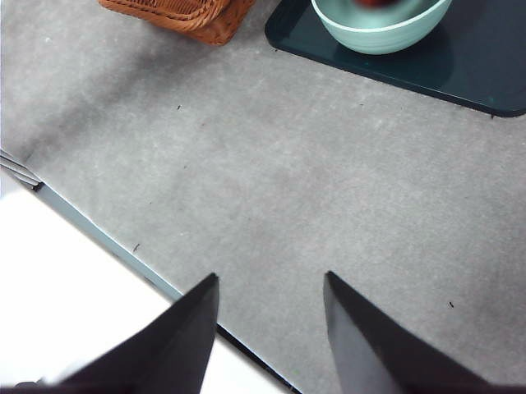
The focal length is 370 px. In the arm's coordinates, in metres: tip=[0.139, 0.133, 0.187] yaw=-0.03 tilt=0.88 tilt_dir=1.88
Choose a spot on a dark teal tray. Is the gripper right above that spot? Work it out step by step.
Dark teal tray: pixel (468, 63)
Spot straight below the gripper: (358, 333)
Offset right in the picture ≈ 0.112 m
Offset up in the picture ≈ 0.208 m
Picture right, in the arm's axes = (cos(yaw), sin(yaw)) = (cos(-0.03), sin(-0.03)) = (1.000, -0.030)
Picture up, in the arm's axes = (-sin(yaw), cos(yaw)) = (0.030, 1.000)
Move = offset right × picture right + offset up × picture up = 0.112 × (1.000, -0.030) + 0.208 × (0.030, 1.000) = (0.118, 0.205) m
New position = tip + move = (0.139, 0.133) + (0.118, 0.205) = (0.257, 0.338) m
Length of the move = √(0.118² + 0.205²) = 0.237 m
Lined up (within 0.02 m)? 0.237 ≥ 0.02, so no
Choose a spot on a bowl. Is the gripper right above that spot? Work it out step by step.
Bowl: pixel (379, 30)
Spot straight below the gripper: (358, 333)
Offset right in the picture ≈ 0.047 m
Offset up in the picture ≈ 0.207 m
Picture right, in the arm's axes = (cos(yaw), sin(yaw)) = (cos(-0.03), sin(-0.03)) = (1.000, -0.030)
Picture up, in the arm's axes = (-sin(yaw), cos(yaw)) = (0.030, 1.000)
Move = offset right × picture right + offset up × picture up = 0.047 × (1.000, -0.030) + 0.207 × (0.030, 1.000) = (0.053, 0.206) m
New position = tip + move = (0.139, 0.133) + (0.053, 0.206) = (0.192, 0.339) m
Length of the move = √(0.053² + 0.206²) = 0.213 m
Lined up (within 0.02 m)? 0.213 ≥ 0.02, so no
